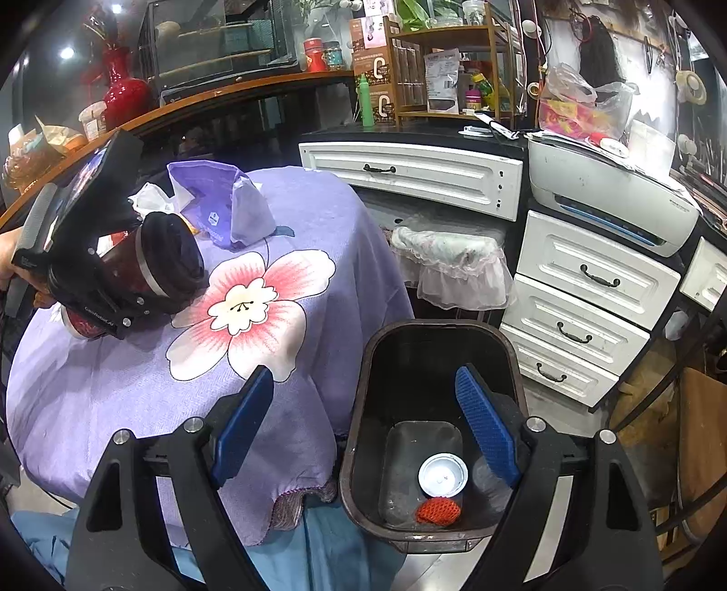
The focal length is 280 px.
The spot at [461, 261] is at a depth of 27 inches.
distance from the spot at [417, 236] to the spot at [379, 161] is roughly 10 inches
The distance separating the spot at [461, 261] and the spot at [585, 399] is roughly 24 inches.
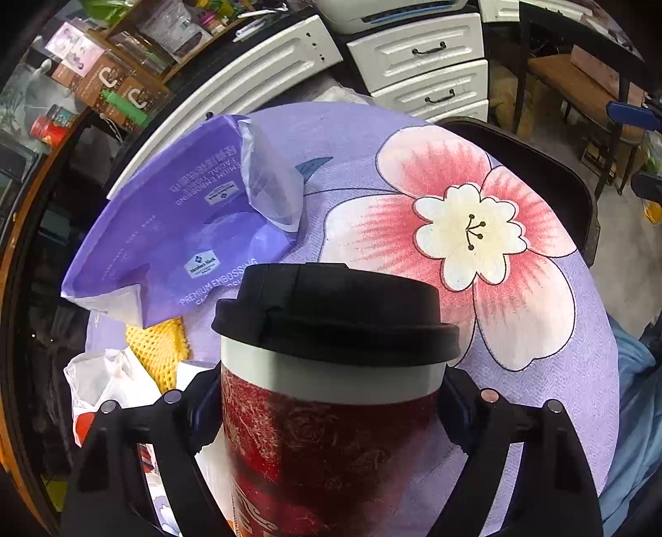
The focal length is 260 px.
The spot at [197, 388] is at a depth of 3 inches.
distance from the spot at [302, 80] to the spot at [236, 129] is roughly 22 inches
The distance separating the spot at [491, 190] and the spot at [273, 419] is roughly 6 inches.
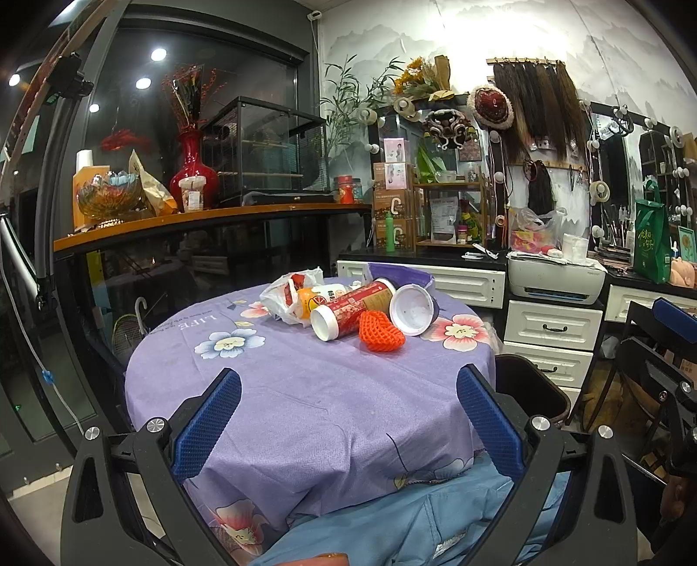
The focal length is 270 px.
The spot at [252, 476] is at a depth of 8 inches.
distance from the spot at [310, 475] to the spot at [252, 476] is roughly 2 inches
The distance separating the spot at [288, 314] and the spot at [382, 231] is roughly 40 inches.
